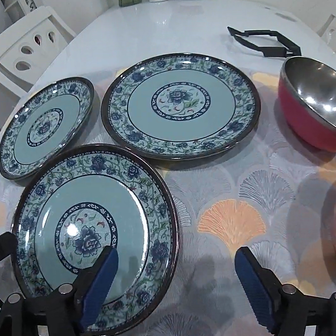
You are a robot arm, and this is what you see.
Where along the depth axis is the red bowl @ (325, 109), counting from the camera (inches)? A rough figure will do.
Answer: Roughly 7 inches from the viewpoint.
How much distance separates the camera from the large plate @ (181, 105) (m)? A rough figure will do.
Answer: That's 0.21 meters.
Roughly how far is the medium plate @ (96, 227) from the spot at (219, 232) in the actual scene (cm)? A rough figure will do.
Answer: Straight line: 11 centimeters.
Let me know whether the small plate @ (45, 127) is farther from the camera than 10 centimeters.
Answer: Yes
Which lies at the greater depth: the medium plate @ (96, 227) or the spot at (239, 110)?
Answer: The spot at (239, 110), it's more distant.
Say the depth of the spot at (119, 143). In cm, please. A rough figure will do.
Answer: That's 18 centimeters.
